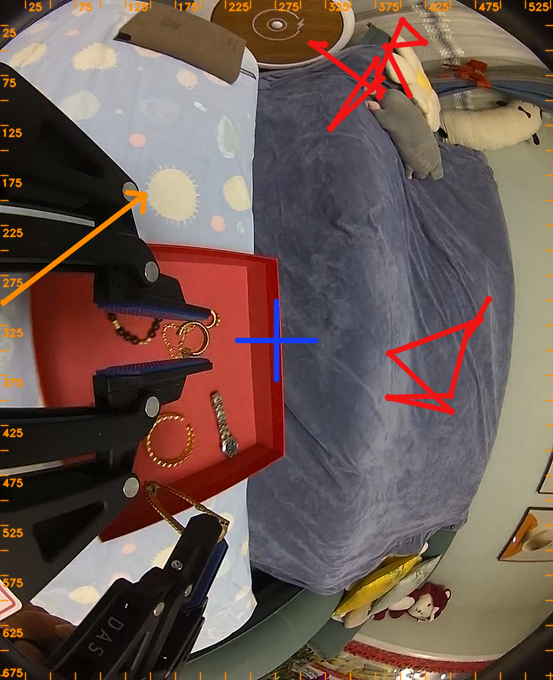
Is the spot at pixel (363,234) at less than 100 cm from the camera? yes
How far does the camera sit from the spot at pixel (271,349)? approx. 30.4 cm
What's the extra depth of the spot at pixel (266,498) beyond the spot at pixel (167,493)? approx. 55.0 cm
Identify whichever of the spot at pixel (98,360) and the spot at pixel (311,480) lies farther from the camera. the spot at pixel (311,480)
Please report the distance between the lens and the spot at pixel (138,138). approx. 18.8 cm
